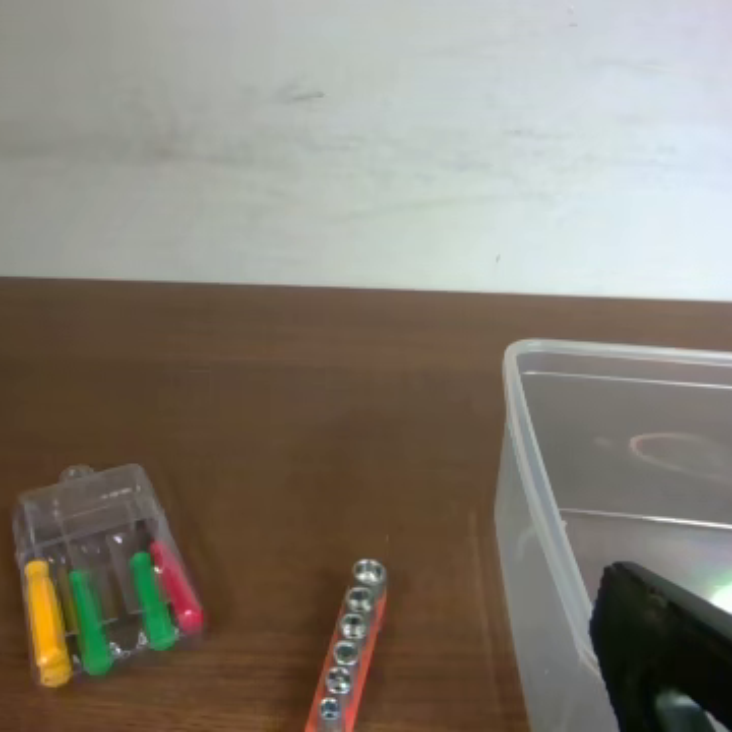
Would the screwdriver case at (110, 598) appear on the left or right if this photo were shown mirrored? Right
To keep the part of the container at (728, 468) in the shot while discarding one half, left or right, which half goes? Left
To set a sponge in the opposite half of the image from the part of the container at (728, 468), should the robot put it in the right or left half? Left
